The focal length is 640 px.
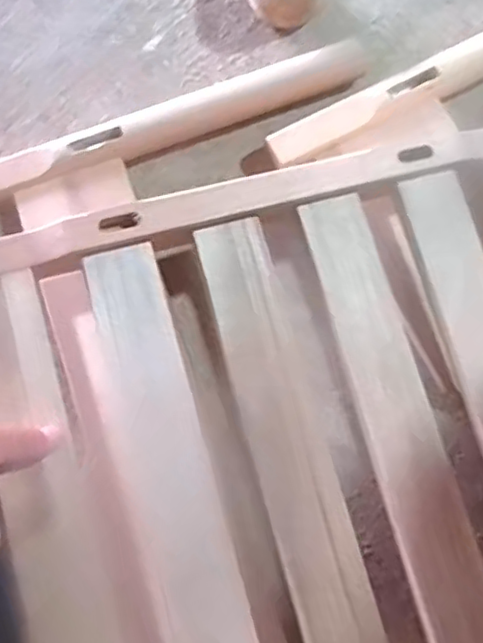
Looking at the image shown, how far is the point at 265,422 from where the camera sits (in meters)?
0.544

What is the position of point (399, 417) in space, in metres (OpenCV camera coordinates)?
(0.132, 0.079, 0.569)

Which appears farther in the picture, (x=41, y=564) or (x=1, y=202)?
(x=1, y=202)

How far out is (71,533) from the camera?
50.0 centimetres

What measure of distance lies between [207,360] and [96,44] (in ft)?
1.260

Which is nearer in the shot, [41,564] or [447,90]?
[41,564]

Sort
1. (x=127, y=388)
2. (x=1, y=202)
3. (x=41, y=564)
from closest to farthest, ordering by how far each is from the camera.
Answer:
(x=41, y=564) < (x=127, y=388) < (x=1, y=202)

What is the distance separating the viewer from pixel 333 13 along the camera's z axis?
0.718 meters

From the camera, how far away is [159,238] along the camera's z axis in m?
0.531

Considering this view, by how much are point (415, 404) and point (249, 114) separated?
0.346 m

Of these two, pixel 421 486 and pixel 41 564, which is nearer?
pixel 41 564

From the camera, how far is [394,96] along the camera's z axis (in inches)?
26.51

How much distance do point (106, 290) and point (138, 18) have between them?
0.380m

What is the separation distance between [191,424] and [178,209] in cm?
17.7

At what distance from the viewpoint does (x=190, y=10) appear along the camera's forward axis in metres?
0.718

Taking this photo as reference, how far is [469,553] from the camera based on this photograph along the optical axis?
564mm

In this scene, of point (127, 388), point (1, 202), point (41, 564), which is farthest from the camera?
point (1, 202)

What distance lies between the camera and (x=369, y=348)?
56.9cm

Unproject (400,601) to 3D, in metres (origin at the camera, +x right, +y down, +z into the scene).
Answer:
(0.145, 0.256, 0.639)

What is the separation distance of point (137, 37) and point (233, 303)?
371mm

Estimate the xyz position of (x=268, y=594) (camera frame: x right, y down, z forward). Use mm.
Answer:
(24, 255, 643)

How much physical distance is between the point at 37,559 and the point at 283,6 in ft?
1.914

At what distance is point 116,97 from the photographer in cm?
70.4
